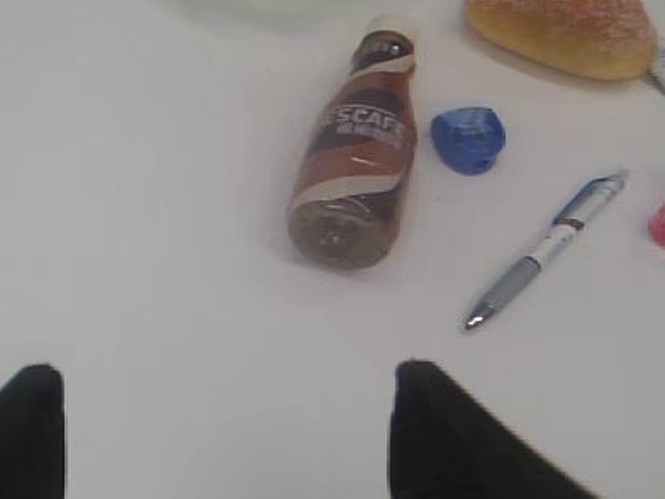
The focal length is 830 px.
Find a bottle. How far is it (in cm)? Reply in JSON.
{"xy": [345, 209], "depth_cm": 40.6}
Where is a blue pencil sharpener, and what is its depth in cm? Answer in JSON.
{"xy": [470, 136], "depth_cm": 48.0}
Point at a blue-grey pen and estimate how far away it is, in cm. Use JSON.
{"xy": [603, 189], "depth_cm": 47.5}
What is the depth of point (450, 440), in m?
0.094
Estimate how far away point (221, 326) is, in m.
0.429
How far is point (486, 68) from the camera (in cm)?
53.8
